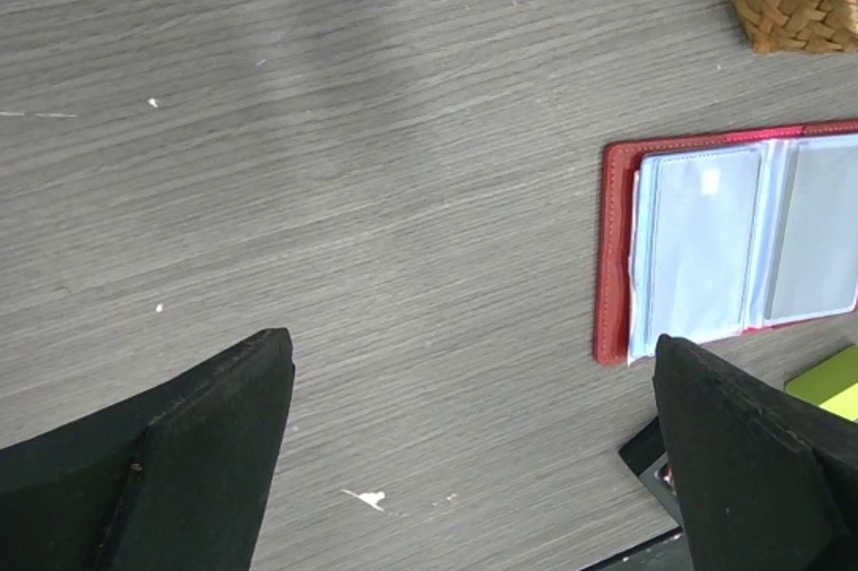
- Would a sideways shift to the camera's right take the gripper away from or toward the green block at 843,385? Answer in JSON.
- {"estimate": "toward"}
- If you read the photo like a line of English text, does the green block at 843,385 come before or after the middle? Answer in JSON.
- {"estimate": "after"}
